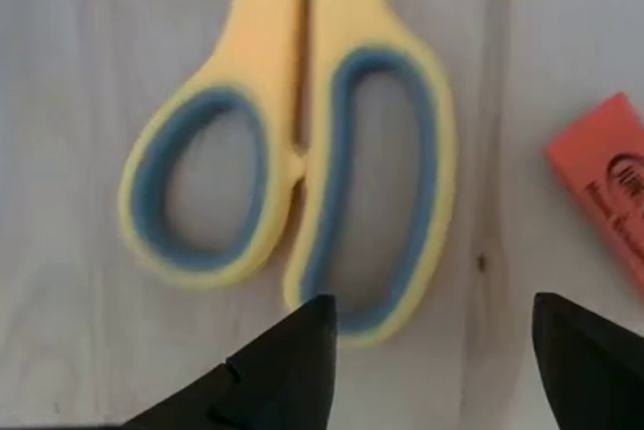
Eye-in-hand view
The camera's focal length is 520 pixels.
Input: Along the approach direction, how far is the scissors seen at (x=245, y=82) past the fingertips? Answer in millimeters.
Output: 16 millimeters
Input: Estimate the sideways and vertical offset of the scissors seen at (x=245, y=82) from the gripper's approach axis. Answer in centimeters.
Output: left 3.9 centimeters, up 4.6 centimeters
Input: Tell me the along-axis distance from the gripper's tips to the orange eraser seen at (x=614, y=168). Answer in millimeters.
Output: 12 millimeters
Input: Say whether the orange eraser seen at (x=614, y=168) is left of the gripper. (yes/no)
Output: no
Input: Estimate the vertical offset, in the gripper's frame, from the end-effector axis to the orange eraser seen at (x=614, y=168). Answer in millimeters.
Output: up 28 millimeters
